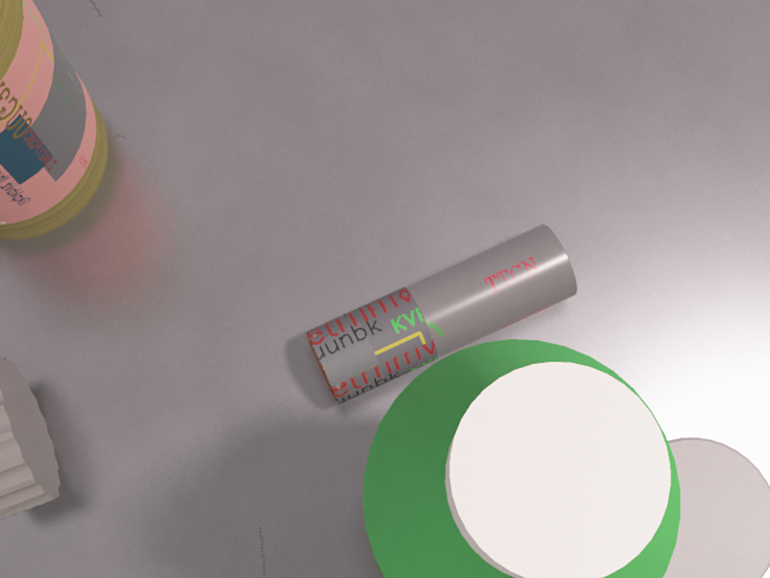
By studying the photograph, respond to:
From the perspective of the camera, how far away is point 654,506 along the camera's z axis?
0.542 feet

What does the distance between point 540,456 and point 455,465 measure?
0.012m

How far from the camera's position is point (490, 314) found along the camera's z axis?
1.036 feet

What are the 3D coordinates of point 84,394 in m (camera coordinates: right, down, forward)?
(-0.081, 0.028, 0.330)

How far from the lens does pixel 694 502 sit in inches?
11.93

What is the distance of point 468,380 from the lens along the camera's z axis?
0.663ft

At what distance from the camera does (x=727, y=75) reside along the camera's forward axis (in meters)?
0.351

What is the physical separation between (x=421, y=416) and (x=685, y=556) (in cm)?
12.6

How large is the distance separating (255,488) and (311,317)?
0.048 m

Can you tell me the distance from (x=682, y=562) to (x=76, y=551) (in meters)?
0.155

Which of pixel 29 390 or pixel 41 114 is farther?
pixel 29 390

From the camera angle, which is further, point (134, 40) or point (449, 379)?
point (134, 40)

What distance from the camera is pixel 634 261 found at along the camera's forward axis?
1.109 feet

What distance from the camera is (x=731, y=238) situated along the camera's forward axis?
13.37 inches

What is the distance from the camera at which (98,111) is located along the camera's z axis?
1.138 ft

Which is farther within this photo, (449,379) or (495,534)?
(449,379)

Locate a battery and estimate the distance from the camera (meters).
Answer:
(442, 312), 0.313 meters

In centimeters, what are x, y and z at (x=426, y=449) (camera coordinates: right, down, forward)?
(0.7, 2.5, 19.5)
